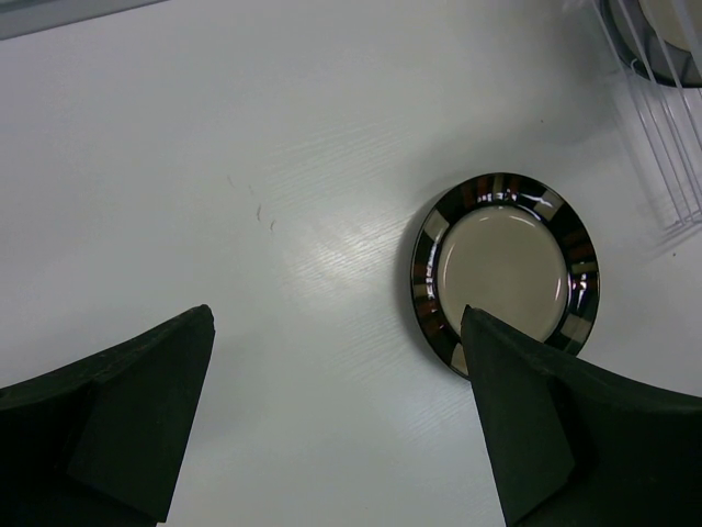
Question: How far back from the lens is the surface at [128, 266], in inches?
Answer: 14.6

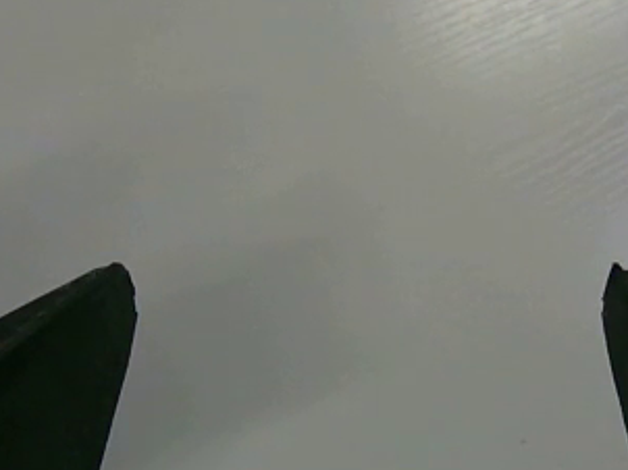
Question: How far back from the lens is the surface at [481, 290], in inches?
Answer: 14.1

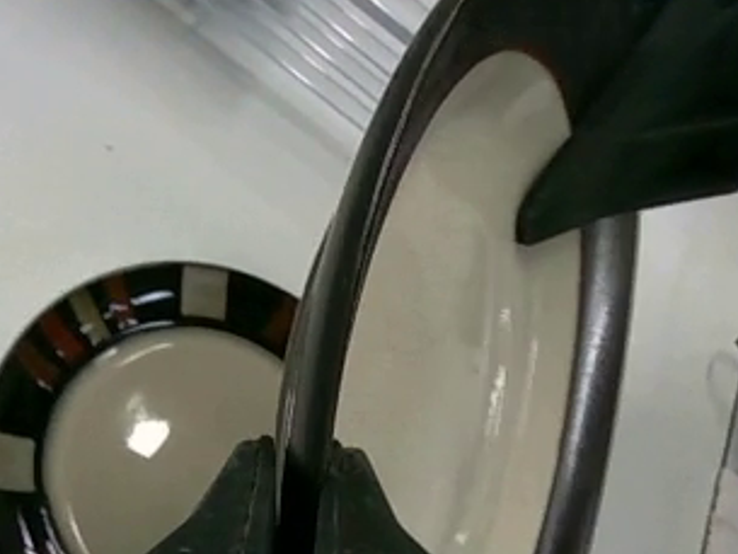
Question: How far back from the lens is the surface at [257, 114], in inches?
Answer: 23.8

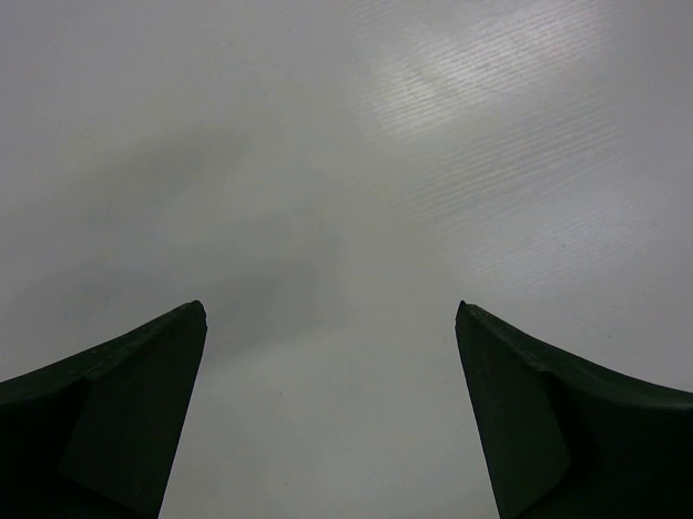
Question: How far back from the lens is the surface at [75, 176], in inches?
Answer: 10.9

